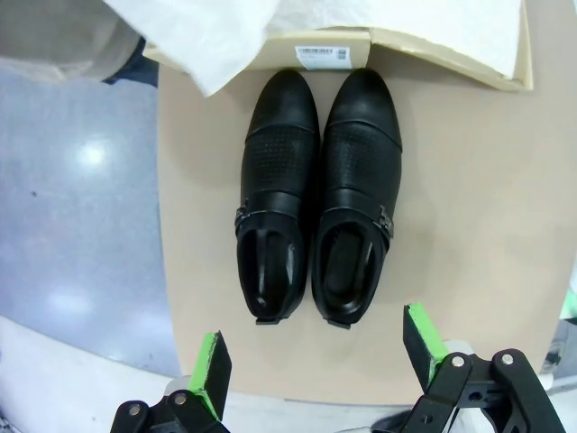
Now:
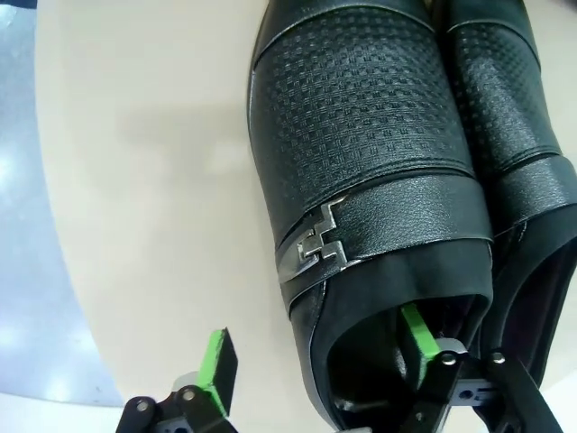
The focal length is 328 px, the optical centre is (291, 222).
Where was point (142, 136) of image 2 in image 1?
[203, 166]
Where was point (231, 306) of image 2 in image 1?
[230, 248]
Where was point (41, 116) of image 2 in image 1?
[160, 149]
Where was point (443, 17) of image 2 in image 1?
[329, 120]
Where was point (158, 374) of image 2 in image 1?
[190, 280]
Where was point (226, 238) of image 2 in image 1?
[231, 215]
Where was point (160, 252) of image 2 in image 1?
[203, 216]
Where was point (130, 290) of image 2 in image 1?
[187, 232]
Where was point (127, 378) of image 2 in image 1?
[174, 280]
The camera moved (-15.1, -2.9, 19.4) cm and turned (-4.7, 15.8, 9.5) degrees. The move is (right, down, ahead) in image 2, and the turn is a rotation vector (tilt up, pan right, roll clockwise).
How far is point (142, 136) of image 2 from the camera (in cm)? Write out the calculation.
Match in image 1: (203, 166)
Lens distortion: too large to triangulate
Depth by eye ≈ 15.7 cm
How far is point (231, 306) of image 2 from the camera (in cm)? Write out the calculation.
Match in image 1: (230, 248)
Lens distortion: small
With the camera's turn undone = (230, 248) rotated by (4.7, -15.8, -9.5) degrees = (133, 241)
Shift in x = 133 − 231 = -98 px
Pixels from centre = 133 − 291 = -158 px
Depth = (focal length × move right − pixels from centre × move ahead) / shift = (328 × (-15.1) − (-158) × 19.4) / (-98) = (-4952.8 − (-3065.2)) / (-98) = -1887.6 / (-98) = 19.3 cm
